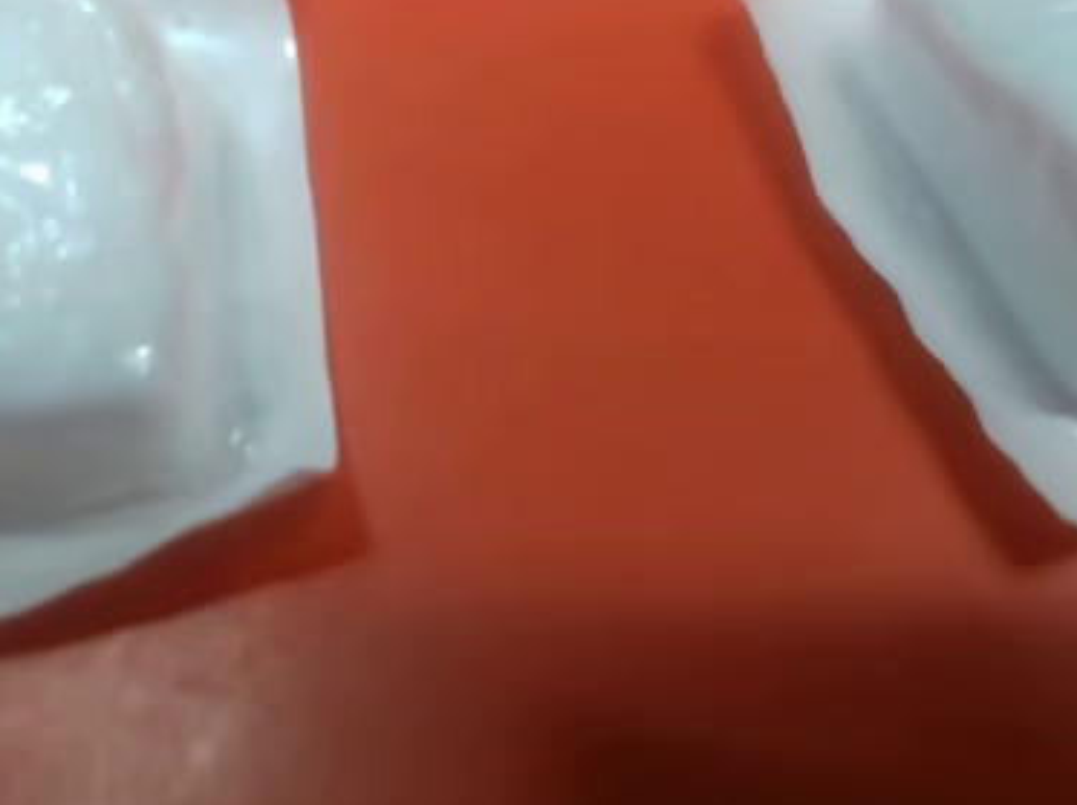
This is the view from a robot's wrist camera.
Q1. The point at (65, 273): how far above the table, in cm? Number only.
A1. 2.5

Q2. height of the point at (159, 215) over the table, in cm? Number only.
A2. 2.0

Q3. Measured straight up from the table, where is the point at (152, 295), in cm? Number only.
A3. 2.0

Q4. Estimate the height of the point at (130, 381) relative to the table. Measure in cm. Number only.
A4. 1.8

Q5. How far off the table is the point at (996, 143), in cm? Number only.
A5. 1.9

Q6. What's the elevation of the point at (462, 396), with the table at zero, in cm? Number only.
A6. 0.0

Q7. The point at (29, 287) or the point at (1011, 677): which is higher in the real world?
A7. point at (29, 287)

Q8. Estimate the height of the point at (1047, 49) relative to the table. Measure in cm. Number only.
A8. 2.7

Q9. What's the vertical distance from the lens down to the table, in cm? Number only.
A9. 15.5

